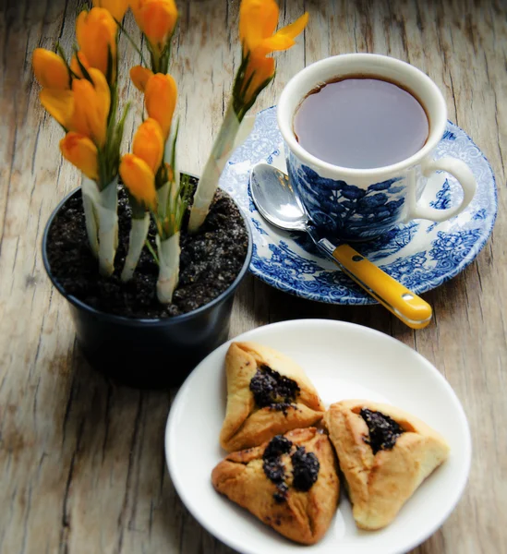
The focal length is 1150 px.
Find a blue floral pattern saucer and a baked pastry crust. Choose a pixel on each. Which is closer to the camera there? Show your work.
Blue floral pattern saucer: pixel (389, 251), depth ≈ 62.9 cm
Baked pastry crust: pixel (384, 465), depth ≈ 52.2 cm
Comparison: 52.2 < 62.9
Closer: baked pastry crust
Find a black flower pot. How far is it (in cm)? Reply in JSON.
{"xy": [150, 337], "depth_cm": 54.2}
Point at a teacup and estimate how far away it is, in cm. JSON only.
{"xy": [378, 185], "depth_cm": 59.2}
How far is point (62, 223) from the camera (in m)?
0.55
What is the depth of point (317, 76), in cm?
62.7
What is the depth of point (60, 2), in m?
0.77
